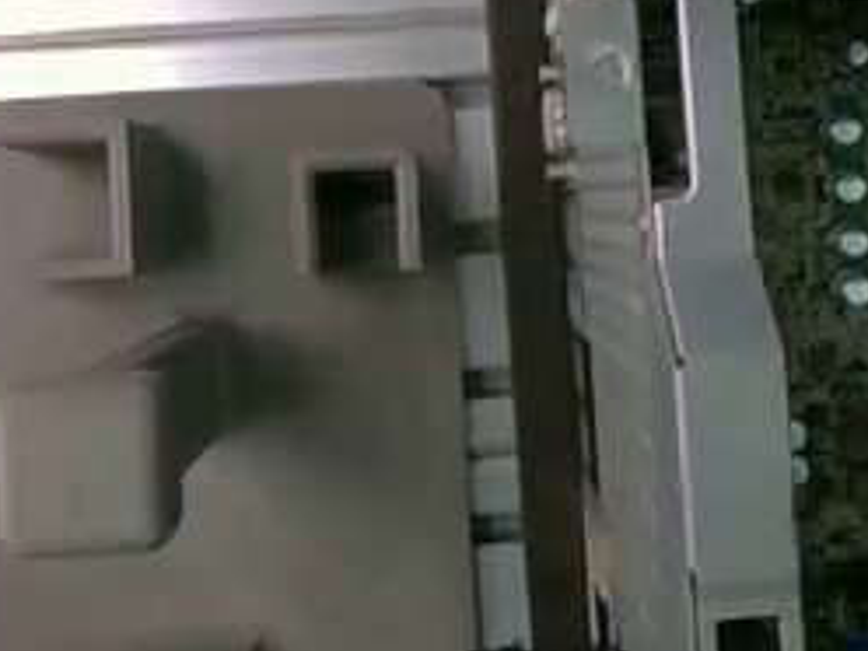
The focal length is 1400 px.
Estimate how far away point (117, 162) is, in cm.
33.5
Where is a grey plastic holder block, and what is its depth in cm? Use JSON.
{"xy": [99, 442], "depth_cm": 23.3}
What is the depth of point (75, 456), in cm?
23.3
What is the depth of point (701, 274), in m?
0.223
